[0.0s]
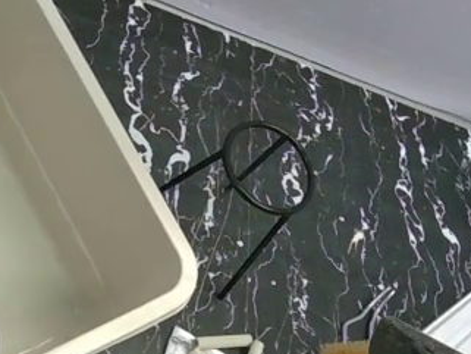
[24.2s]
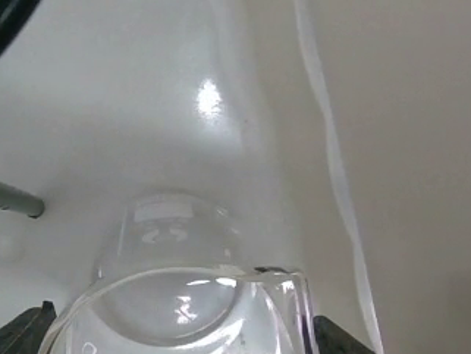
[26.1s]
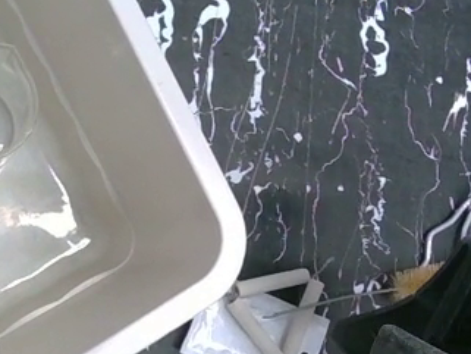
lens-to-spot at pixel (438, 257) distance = 49.6 cm.
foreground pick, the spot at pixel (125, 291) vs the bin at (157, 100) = The bin at (157, 100).
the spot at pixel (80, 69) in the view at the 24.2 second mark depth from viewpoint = 17.6 cm.
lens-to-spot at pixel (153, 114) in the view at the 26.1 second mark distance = 26.8 cm.
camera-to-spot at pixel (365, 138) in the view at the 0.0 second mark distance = 76.6 cm.
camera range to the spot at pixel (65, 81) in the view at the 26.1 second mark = 33.5 cm.
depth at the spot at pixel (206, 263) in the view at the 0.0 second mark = 57.6 cm.
